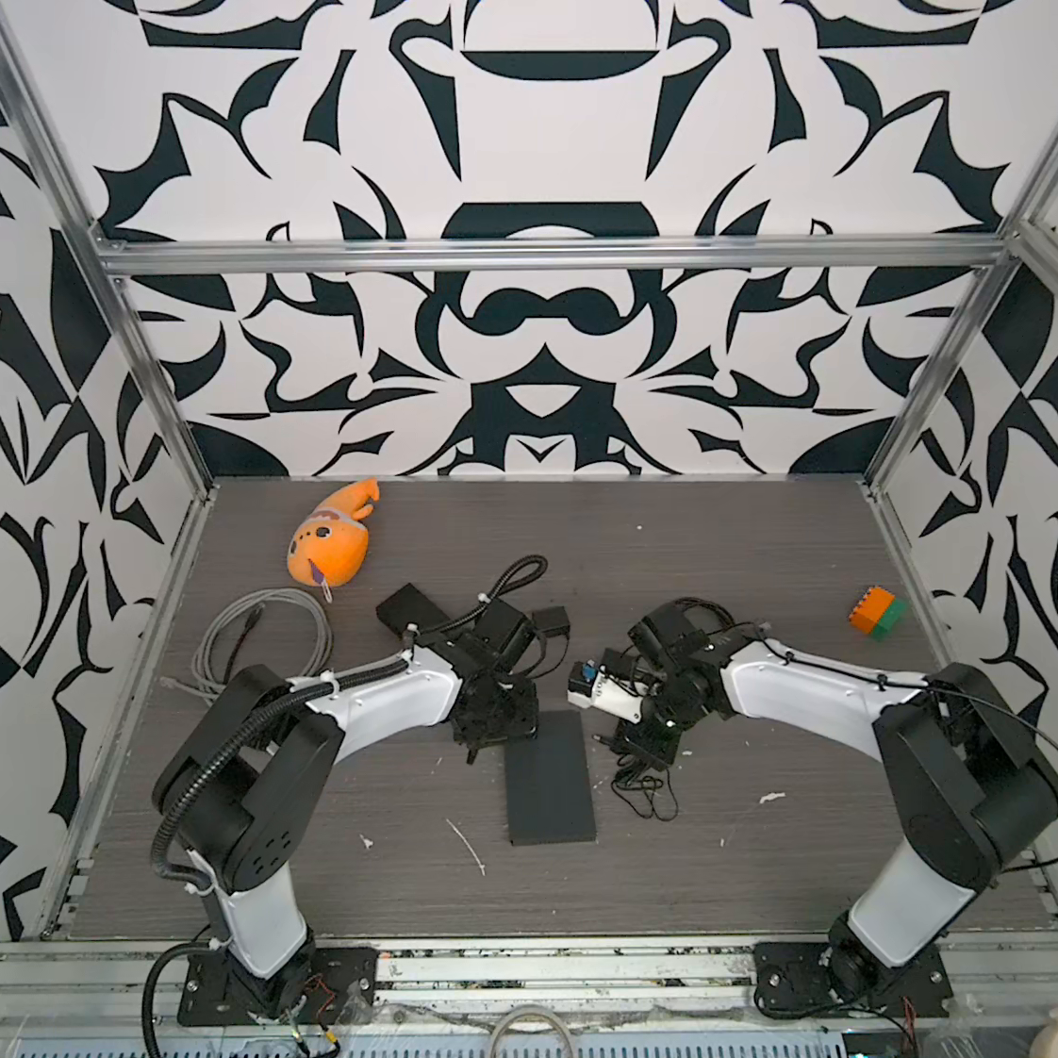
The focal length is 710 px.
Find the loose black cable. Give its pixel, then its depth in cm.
(256, 609), 105.2 cm
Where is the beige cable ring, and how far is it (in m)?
(519, 1014), 0.716 m
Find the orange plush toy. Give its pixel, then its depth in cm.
(328, 552), 103.5 cm
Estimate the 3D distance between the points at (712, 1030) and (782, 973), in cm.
9.5
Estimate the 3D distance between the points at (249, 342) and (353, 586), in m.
0.40
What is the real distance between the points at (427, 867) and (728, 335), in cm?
85.5
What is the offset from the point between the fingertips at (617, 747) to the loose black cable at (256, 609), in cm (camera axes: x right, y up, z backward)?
-51.0, 16.6, -13.5
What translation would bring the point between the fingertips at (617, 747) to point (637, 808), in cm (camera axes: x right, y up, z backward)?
1.8, -6.1, 4.9
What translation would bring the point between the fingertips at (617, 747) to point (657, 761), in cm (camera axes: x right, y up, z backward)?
3.1, 1.2, 10.4
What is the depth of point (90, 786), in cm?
94.5
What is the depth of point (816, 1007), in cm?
73.7
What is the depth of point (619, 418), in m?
1.20
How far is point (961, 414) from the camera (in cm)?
107.6
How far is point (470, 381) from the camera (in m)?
1.14
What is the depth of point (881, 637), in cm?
103.2
